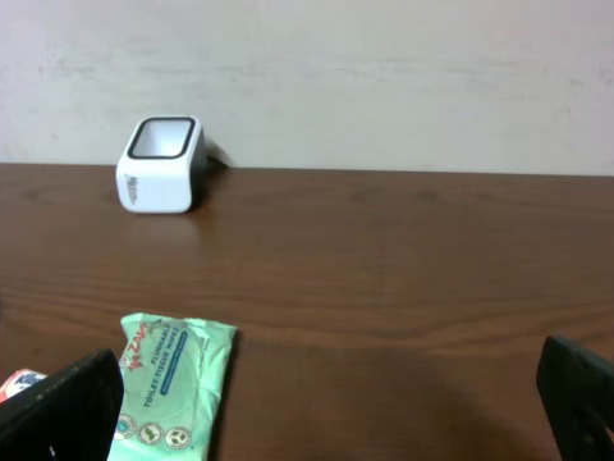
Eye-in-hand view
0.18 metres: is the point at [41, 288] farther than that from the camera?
yes
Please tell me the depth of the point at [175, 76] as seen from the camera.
0.569 metres, roughly.
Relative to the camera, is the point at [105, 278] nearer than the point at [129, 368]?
no
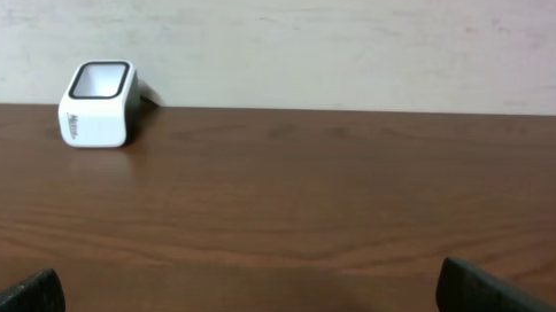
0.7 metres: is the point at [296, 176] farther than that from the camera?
no
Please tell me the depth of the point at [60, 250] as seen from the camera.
0.318 metres, roughly.
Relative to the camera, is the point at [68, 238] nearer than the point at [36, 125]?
yes
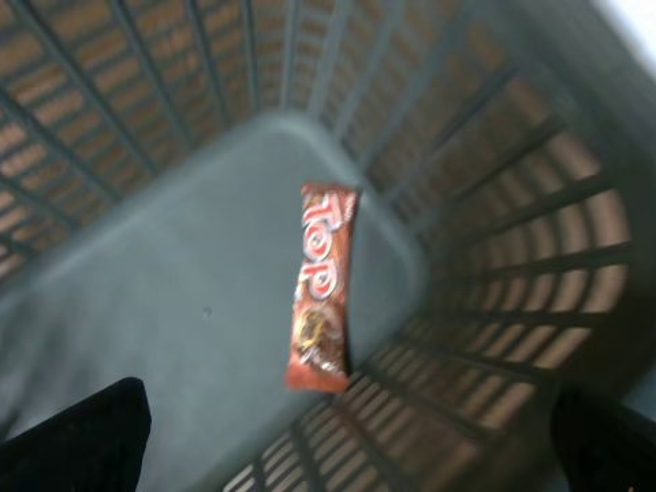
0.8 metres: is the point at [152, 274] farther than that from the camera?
no
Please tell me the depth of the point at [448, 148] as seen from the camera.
0.277 metres, roughly.
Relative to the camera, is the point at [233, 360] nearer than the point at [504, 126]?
no
